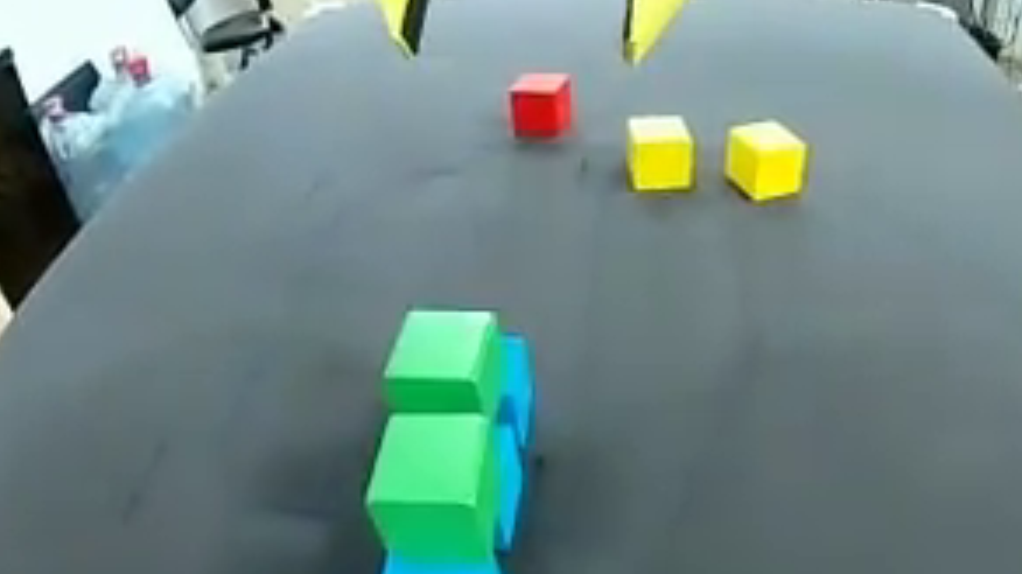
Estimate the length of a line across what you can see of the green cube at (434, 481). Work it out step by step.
True span ≈ 4.0 cm
Endpoints: (434, 418), (434, 561)
Apparent span = 561 − 418 = 143 px
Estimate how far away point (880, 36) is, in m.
0.573
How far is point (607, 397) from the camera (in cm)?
28.6
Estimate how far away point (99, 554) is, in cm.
23.6
